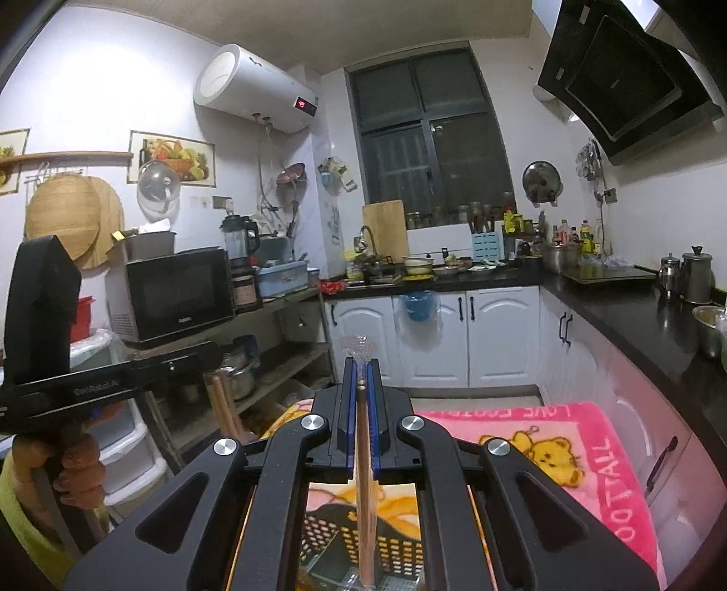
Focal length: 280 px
### Is the spot at pixel [274, 396] nearer the camera than the spot at pixel [560, 338], or is it the reverse?
The spot at pixel [560, 338]

### From the camera's point of view, which is nearer: the spot at pixel [153, 133] or the spot at pixel [428, 122]?
The spot at pixel [153, 133]

### Estimate depth: the spot at pixel [346, 421].
0.08m

### Determine whether the spot at pixel [491, 172] is located at a distance greater than 0.8m from the camera. (Y/N)
Y

